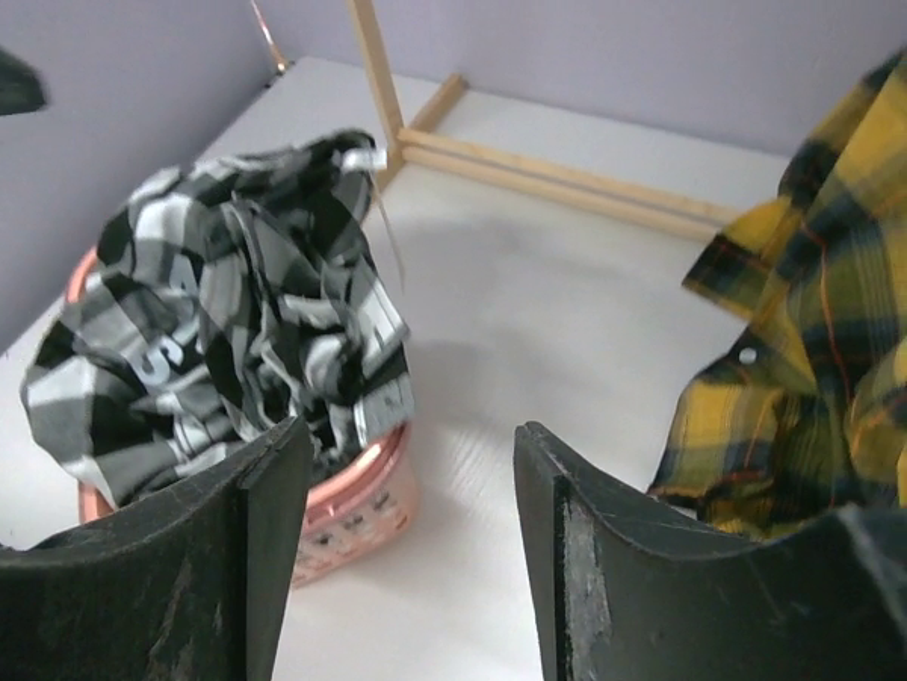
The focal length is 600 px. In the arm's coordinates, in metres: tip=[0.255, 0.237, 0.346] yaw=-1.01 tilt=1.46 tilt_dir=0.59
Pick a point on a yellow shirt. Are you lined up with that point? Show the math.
Yellow shirt: at (788, 432)
Where the gripper would land, going straight down: (518, 629)
Error right in the image ≈ 0.194 m
Error up in the image ≈ 0.110 m
Image right, in the arm's axes = (cos(yaw), sin(yaw)) = (cos(-1.01), sin(-1.01)) = (0.532, -0.847)
Image up, in the arm's axes = (-sin(yaw), cos(yaw)) = (0.847, 0.532)
Move = error right * image right + error up * image up = 0.194 * (0.532, -0.847) + 0.110 * (0.847, 0.532) = (0.196, -0.106) m
Target = tip + move = (0.255, 0.237) + (0.196, -0.106) = (0.451, 0.131) m
Distance to move = sqrt(0.196^2 + (-0.106)^2) = 0.223 m
Lined up (within 0.02 m)? 0.223 >= 0.02, so no
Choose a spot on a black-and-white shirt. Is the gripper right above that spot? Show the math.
Black-and-white shirt: at (233, 310)
Where the gripper would land, going straight down: (518, 629)
Error right in the image ≈ -0.153 m
Error up in the image ≈ 0.160 m
Image right, in the arm's axes = (cos(yaw), sin(yaw)) = (cos(-1.01), sin(-1.01)) = (0.532, -0.847)
Image up, in the arm's axes = (-sin(yaw), cos(yaw)) = (0.847, 0.532)
Move = error right * image right + error up * image up = -0.153 * (0.532, -0.847) + 0.160 * (0.847, 0.532) = (0.054, 0.215) m
Target = tip + move = (0.255, 0.237) + (0.054, 0.215) = (0.309, 0.452) m
Distance to move = sqrt(0.054^2 + 0.215^2) = 0.222 m
Lined up (within 0.02 m)? 0.222 >= 0.02, so no
